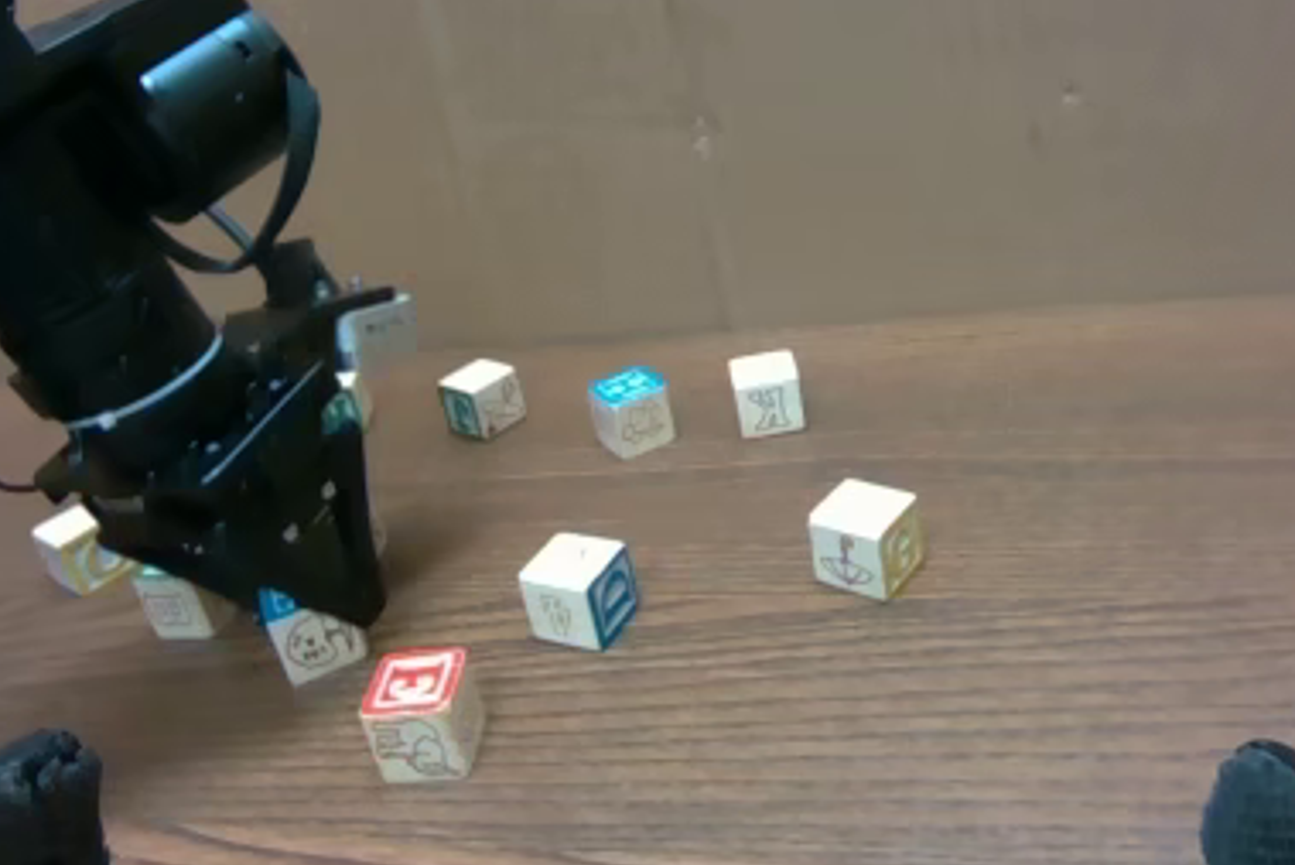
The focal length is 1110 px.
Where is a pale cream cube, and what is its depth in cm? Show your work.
Pixel: (63, 548)
Edge pixels: (48, 517), (105, 585)
Size in the image = √((105 - 48)² + (585 - 517)²) = 89 px
Real size ≈ 4.0 cm
Depth = focal length · real size / size in the image = 1110 · 4.0 / 89 = 49.9 cm
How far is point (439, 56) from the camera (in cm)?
62.3
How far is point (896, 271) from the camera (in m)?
0.614
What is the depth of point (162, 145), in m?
0.334
